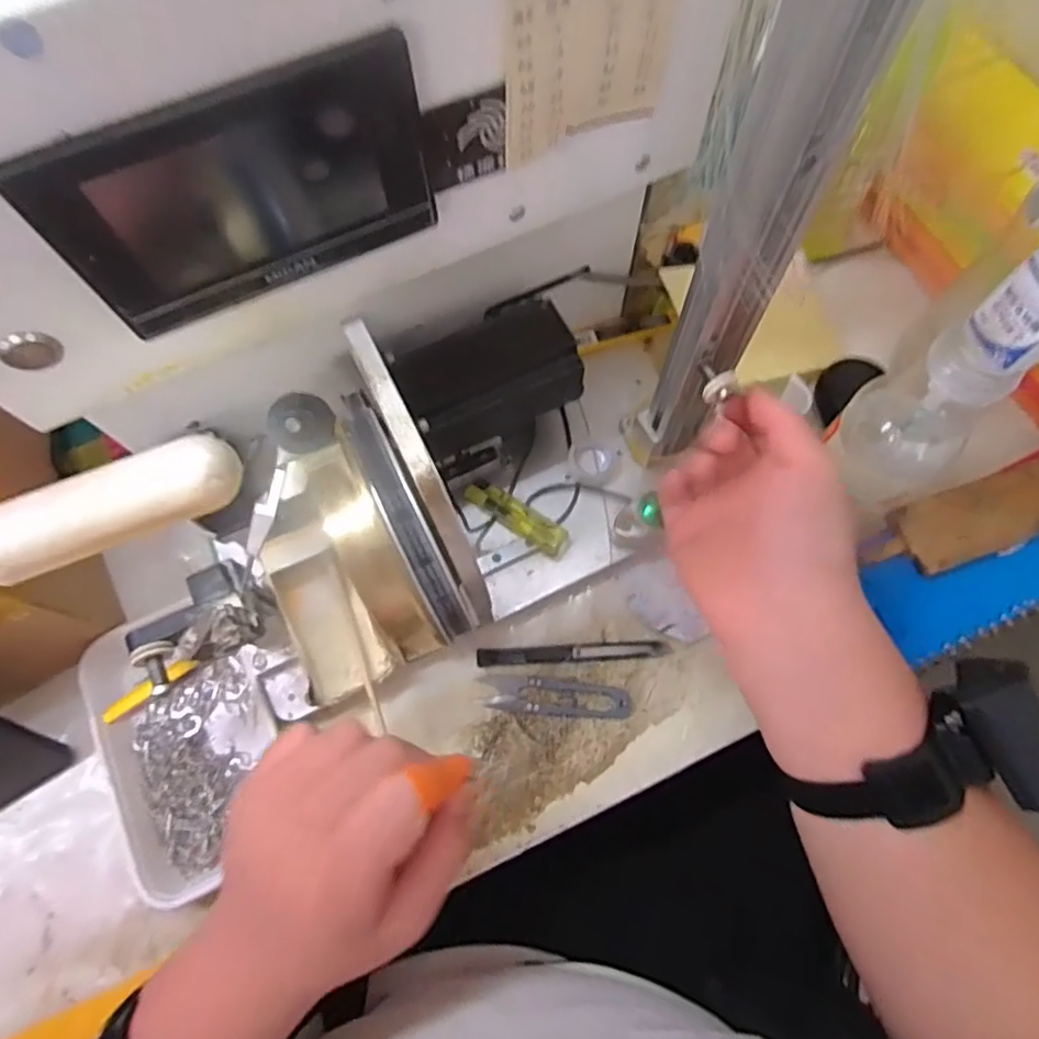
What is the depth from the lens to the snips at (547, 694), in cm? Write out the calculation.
Edge pixels: (492, 693), (632, 703)
True span across the line of sight ≈ 9.3 cm
Span in the image = sqrt((632 - 492)^2 + (703 - 693)^2) = 140 px
Focal length ≈ 660 px
Distance from the camera = focal length * true span / span in the image = 660 * 9.3 / 140 = 43.8 cm
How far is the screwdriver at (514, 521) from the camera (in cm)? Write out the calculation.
Edge pixels: (466, 487), (566, 550)
True span across the line of sight ≈ 8.1 cm
Span in the image = sqrt((566 - 466)^2 + (550 - 487)^2) = 118 px
Distance from the camera = focal length * true span / span in the image = 660 * 8.1 / 118 = 45.3 cm
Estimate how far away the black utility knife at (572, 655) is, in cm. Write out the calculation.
Edge pixels: (476, 659), (669, 648)
True span across the line of sight ≈ 13.2 cm
Span in the image = sqrt((669 - 476)^2 + (659 - 648)^2) = 193 px
Distance from the camera = focal length * true span / span in the image = 660 * 13.2 / 193 = 45.1 cm
